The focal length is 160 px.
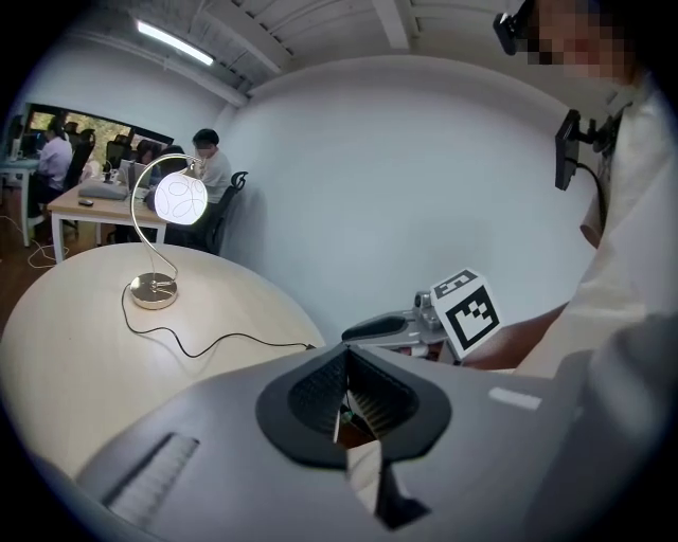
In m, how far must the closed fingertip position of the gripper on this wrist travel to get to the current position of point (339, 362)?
0.021

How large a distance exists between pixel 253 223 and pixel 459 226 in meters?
1.551

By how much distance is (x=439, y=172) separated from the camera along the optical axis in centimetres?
69.9

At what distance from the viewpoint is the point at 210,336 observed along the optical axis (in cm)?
33.9

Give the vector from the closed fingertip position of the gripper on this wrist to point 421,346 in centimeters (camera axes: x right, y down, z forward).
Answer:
(8.3, 3.6, 5.0)

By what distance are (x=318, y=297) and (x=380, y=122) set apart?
1257 millimetres

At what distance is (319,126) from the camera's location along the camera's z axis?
1.054 meters

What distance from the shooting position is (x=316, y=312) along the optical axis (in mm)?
1017

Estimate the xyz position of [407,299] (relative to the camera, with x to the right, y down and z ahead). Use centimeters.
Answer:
(33.9, 15.7, 77.3)

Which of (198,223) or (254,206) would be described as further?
(254,206)

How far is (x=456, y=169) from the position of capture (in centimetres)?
65.7

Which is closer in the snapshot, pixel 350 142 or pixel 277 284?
pixel 350 142

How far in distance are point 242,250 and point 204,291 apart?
1.110 meters

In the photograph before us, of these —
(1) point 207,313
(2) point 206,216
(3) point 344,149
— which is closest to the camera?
(1) point 207,313

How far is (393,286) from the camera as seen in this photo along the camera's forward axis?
0.808 m

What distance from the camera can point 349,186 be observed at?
36.64 inches

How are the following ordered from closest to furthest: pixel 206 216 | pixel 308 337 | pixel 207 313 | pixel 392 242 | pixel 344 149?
pixel 207 313 < pixel 308 337 < pixel 392 242 < pixel 344 149 < pixel 206 216

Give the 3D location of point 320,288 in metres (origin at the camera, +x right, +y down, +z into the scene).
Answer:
(-0.129, 0.128, 1.005)

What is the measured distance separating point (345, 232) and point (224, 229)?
1.589 meters

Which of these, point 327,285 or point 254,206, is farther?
point 254,206

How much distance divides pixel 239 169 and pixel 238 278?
1714 mm

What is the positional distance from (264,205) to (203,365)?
133.3 centimetres

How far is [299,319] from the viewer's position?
2.020ft

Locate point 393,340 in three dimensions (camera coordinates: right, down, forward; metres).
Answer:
(0.061, 0.084, 0.172)

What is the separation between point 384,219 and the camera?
2.739 ft

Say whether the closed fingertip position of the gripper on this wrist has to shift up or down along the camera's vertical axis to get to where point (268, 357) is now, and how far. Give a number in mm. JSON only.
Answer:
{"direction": "down", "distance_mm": 194}

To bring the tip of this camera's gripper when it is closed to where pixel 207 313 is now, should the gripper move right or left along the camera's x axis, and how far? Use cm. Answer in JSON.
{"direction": "left", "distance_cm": 41.0}
